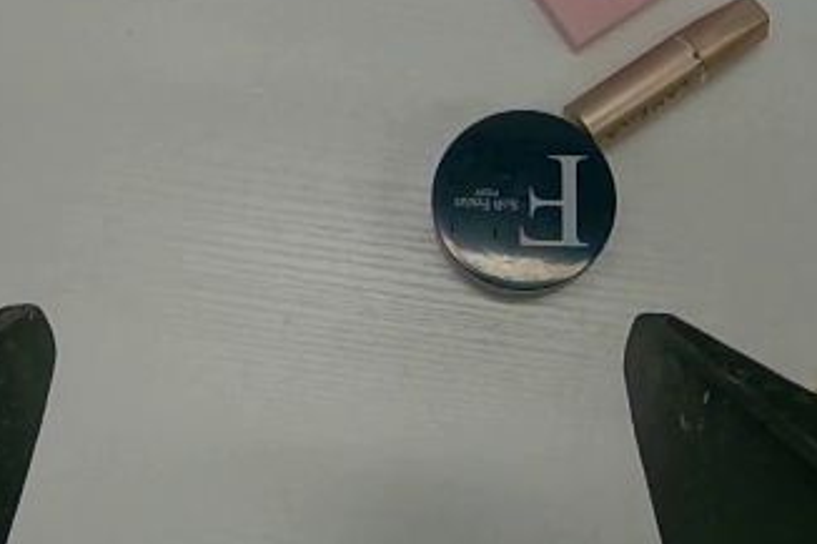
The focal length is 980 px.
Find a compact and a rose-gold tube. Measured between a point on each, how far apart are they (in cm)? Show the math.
Compact: at (525, 191), depth ≈ 33.4 cm
Rose-gold tube: at (687, 58), depth ≈ 34.8 cm
Gap across the image ≈ 7.7 cm
Depth gap = 34.8 − 33.4 = 1.4 cm
Straight-line distance = √(gap across the image² + depth gap²) = √(7.7² + 1.4²) = 7.8 cm
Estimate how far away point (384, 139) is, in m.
0.367
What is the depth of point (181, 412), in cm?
35.3
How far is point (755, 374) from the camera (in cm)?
11.4
